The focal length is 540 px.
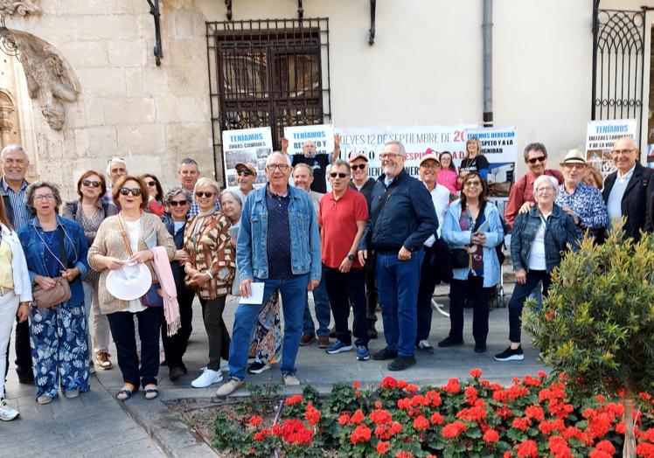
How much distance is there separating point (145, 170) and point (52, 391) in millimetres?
4813

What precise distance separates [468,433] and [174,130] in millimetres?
6715

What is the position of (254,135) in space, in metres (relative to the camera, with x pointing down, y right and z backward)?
(-1.35, -1.04, -7.75)

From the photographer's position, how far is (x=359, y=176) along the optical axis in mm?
5352

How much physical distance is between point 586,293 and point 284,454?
1.92 metres

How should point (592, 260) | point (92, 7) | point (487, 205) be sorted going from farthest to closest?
point (92, 7), point (487, 205), point (592, 260)

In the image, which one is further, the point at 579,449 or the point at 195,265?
the point at 195,265

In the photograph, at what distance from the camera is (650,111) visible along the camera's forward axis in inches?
356

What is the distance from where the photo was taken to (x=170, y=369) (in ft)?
15.0

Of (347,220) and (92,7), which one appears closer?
(347,220)

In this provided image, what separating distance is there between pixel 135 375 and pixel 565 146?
287 inches

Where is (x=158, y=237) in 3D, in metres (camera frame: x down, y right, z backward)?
(0.07, -1.34, -4.28)

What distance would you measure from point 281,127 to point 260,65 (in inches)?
39.3

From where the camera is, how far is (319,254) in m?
4.43

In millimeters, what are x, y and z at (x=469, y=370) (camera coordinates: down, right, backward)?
(1208, 1215, -4586)

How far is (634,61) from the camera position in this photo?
8.44 metres

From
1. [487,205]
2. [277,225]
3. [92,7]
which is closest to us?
[277,225]

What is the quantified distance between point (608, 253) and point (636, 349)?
1.52 ft

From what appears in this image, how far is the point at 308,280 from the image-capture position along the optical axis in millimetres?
4414

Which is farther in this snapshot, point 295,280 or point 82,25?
point 82,25

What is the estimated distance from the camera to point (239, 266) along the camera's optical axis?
13.9 feet

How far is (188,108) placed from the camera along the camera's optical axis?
833cm

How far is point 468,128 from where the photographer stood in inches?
300
